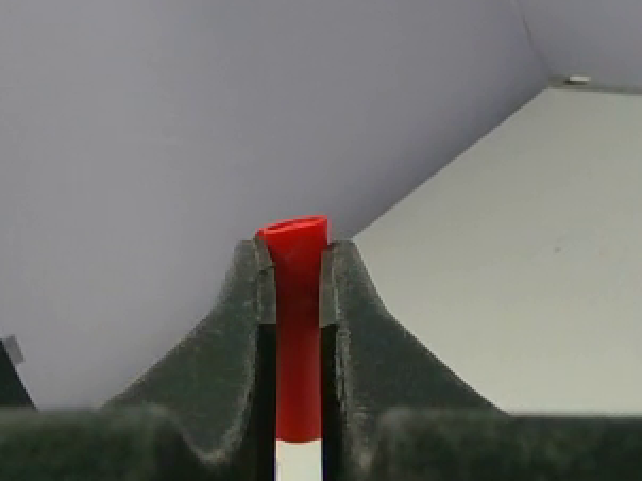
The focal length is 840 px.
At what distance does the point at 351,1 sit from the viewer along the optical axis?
2.689 ft

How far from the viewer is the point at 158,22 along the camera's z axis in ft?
2.428

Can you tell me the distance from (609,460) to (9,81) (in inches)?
28.81

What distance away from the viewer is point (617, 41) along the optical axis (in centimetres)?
83.0

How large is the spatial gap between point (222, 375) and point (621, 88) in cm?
85.5

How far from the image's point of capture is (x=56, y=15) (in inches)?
27.56

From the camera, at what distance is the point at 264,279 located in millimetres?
122

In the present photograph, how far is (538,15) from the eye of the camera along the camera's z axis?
0.896 meters

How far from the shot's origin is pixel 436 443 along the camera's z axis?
0.035m

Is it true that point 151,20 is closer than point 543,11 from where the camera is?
Yes

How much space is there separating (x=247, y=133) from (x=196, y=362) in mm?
721

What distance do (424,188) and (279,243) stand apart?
28.66 inches

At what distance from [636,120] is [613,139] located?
0.034m

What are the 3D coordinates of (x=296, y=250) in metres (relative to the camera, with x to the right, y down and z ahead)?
(-0.004, 0.001, 0.137)

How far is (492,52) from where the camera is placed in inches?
35.71

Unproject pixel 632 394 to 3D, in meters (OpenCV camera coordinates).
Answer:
(0.181, 0.089, 0.496)

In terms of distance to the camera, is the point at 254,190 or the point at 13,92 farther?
the point at 254,190

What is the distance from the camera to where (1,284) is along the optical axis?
0.731 meters

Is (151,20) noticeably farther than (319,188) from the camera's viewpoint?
No

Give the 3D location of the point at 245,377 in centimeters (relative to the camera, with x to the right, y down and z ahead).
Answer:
(-0.8, 1.4, 8.7)

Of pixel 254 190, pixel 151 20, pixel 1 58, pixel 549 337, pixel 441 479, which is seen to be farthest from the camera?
pixel 254 190

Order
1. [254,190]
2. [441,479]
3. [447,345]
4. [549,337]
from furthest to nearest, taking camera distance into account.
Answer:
[254,190] → [447,345] → [549,337] → [441,479]

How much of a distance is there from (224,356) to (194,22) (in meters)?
0.703
